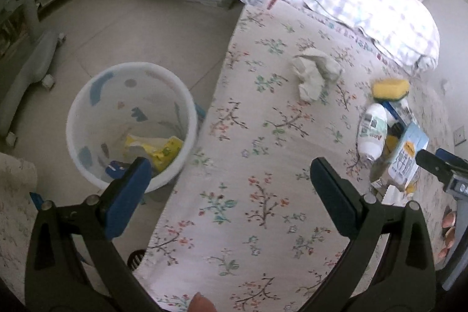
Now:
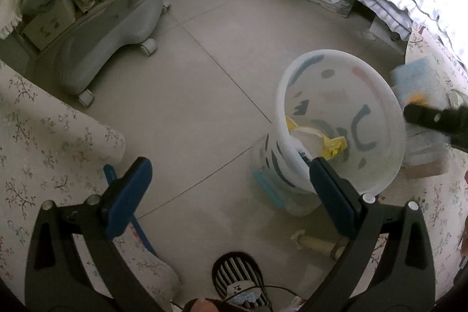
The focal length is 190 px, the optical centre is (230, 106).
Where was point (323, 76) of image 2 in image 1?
[129, 86]
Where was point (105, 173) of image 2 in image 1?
[32, 198]
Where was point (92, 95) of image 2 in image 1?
[14, 136]
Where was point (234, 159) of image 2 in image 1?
hidden
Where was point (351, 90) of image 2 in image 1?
[159, 91]
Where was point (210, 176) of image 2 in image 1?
hidden
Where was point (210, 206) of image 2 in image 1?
hidden
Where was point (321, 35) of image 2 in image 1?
[196, 33]
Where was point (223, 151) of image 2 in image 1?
hidden
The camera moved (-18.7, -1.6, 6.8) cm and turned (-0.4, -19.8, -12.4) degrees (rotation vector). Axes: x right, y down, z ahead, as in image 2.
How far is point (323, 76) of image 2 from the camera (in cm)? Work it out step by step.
Match in image 1: (129, 86)
Lens distortion: too large to triangulate
Estimated depth ≈ 25.2 cm
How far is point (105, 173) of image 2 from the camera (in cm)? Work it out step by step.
Match in image 1: (32, 198)
Lens distortion: too large to triangulate
Estimated depth ≈ 39.1 cm
